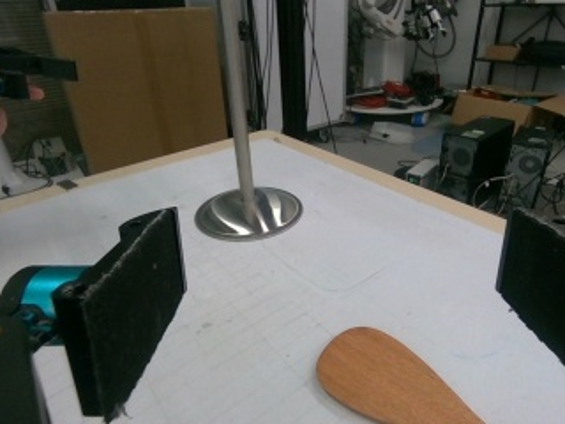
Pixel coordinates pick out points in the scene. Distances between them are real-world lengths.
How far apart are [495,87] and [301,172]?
276.4 cm

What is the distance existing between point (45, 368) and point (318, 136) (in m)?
2.64

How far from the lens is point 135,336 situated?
70 millimetres

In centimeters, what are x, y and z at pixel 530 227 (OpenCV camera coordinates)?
(5.4, 0.3, 8.1)

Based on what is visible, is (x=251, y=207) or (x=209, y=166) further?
(x=209, y=166)

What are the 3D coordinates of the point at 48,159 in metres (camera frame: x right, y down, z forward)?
(-1.273, -0.284, 2.141)

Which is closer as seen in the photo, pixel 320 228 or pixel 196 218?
pixel 320 228

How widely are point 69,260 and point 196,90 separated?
5.754ft

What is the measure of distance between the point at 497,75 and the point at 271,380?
3531 millimetres

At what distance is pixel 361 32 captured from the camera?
304.7 cm

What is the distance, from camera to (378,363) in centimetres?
29.6

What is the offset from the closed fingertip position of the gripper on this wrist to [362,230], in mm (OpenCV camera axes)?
(88, 17, 368)

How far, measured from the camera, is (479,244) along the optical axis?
17.18 inches

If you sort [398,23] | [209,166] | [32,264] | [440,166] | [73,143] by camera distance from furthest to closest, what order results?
1. [398,23]
2. [73,143]
3. [440,166]
4. [209,166]
5. [32,264]

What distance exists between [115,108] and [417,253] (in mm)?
1838

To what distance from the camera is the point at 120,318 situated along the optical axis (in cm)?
6.6

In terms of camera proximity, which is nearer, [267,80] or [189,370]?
[189,370]

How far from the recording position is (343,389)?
10.97 inches

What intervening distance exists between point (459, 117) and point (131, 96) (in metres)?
2.10

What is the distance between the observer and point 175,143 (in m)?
2.12

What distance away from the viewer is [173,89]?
1988mm

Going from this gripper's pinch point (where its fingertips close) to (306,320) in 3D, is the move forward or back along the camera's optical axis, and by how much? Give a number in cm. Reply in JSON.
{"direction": "forward", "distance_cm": 24.1}

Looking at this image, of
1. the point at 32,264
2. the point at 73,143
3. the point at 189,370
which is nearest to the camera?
the point at 189,370

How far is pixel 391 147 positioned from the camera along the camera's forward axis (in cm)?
259.9

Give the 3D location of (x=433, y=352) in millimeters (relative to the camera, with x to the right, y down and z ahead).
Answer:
(125, 116, 311)

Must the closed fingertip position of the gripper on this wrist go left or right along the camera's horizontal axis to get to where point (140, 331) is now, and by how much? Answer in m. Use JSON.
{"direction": "left", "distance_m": 0.040}

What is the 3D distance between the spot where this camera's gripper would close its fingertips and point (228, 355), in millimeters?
247
